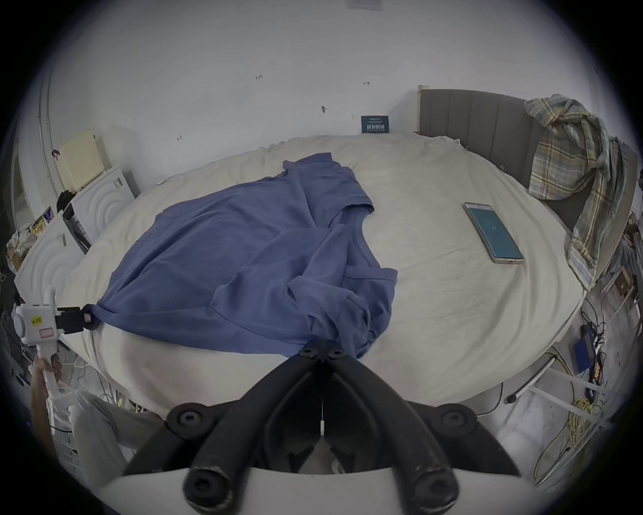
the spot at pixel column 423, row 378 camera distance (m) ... 0.149
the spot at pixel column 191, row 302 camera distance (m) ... 0.221
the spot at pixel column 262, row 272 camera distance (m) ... 0.225
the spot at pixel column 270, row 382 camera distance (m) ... 0.065
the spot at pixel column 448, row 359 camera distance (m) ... 0.153
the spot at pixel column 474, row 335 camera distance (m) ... 0.160
